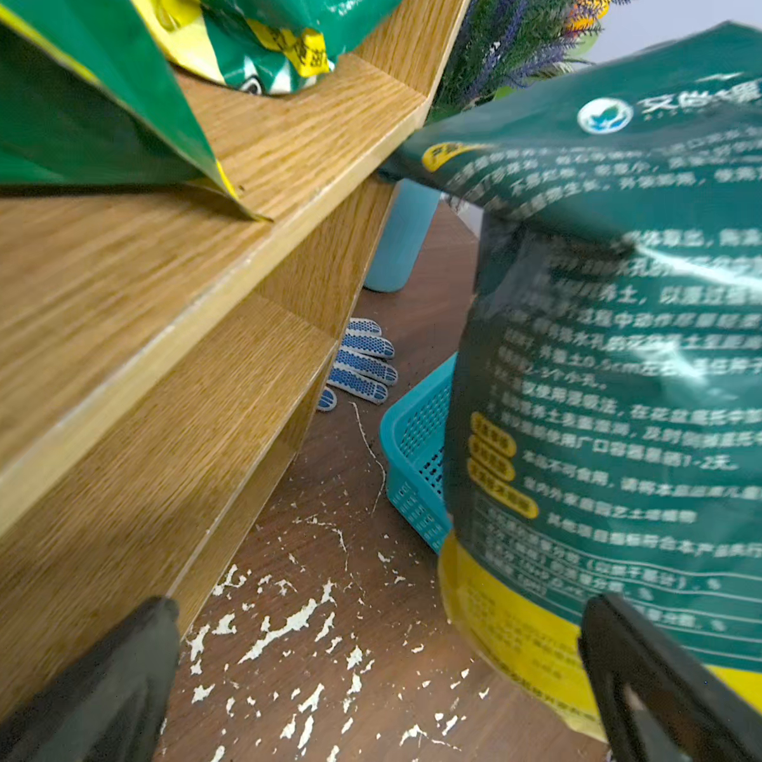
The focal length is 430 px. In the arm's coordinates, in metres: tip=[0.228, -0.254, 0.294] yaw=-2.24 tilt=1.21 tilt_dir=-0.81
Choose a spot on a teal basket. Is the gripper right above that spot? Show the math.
Teal basket: pixel (413, 424)
Spot straight below the gripper: (236, 723)
Offset right in the picture ≈ 0.113 m
Offset up in the picture ≈ 0.207 m
Picture right, in the arm's axes = (cos(yaw), sin(yaw)) = (cos(-2.24), sin(-2.24)) = (-0.620, -0.784)
Picture up, in the arm's axes = (-sin(yaw), cos(yaw)) = (0.784, -0.620)
Move = offset right * picture right + offset up * picture up = 0.113 * (-0.620, -0.784) + 0.207 * (0.784, -0.620) = (0.092, -0.217) m
Goal = tip + move = (0.228, -0.254) + (0.092, -0.217) = (0.320, -0.471) m
Distance to move = sqrt(0.092^2 + (-0.217)^2) = 0.236 m
Lined up (within 0.02 m)? 0.236 >= 0.02, so no
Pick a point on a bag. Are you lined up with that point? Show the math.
Bag: pixel (726, 192)
Spot straight below the gripper: (236, 723)
Offset right in the picture ≈ 0.077 m
Offset up in the picture ≈ 0.089 m
Picture right, in the arm's axes = (cos(yaw), sin(yaw)) = (cos(-2.24), sin(-2.24)) = (-0.620, -0.784)
Picture up, in the arm's axes = (-sin(yaw), cos(yaw)) = (0.784, -0.620)
Move = offset right * picture right + offset up * picture up = 0.077 * (-0.620, -0.784) + 0.089 * (0.784, -0.620) = (0.022, -0.116) m
Goal = tip + move = (0.228, -0.254) + (0.022, -0.116) = (0.250, -0.370) m
Distance to move = sqrt(0.022^2 + (-0.116)^2) = 0.118 m
Lined up (within 0.02 m)? 0.118 >= 0.02, so no
